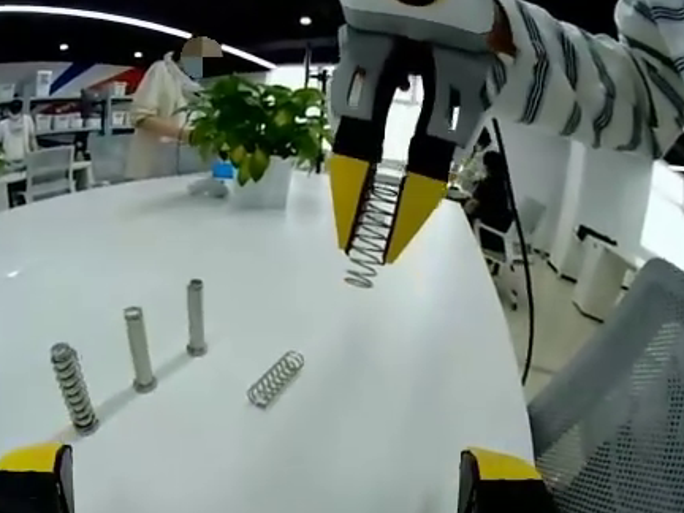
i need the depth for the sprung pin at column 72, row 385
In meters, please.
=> about 0.118m
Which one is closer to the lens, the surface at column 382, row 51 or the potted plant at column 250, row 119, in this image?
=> the surface at column 382, row 51
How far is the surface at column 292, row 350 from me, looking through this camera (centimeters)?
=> about 24.9cm
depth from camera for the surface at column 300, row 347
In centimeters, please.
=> about 26.3cm
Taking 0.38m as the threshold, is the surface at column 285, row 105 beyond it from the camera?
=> yes
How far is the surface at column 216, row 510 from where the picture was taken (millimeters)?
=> about 115mm
